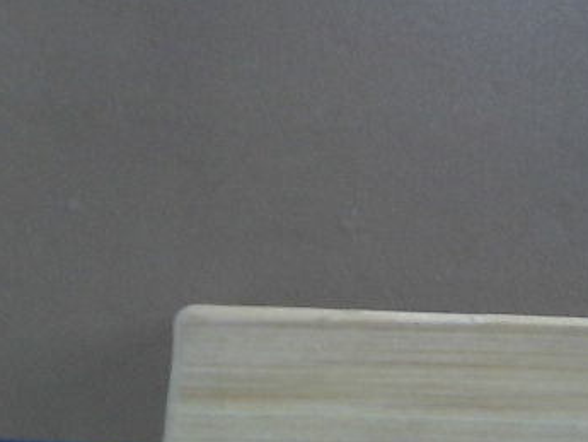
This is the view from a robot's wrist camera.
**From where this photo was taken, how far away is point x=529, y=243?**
18.6 centimetres

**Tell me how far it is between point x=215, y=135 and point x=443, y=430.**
9.0 centimetres

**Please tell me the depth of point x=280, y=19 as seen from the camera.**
20.4 centimetres

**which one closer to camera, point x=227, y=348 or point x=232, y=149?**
Point x=227, y=348

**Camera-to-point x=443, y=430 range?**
16.4 centimetres

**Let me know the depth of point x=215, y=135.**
20.0 centimetres

